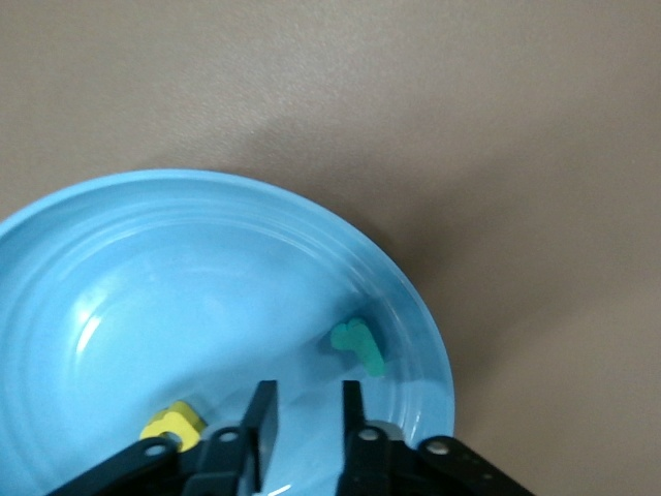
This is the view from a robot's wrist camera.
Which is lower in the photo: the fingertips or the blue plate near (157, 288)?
the fingertips
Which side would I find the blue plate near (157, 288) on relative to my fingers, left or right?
left
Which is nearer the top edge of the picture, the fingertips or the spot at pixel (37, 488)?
the fingertips
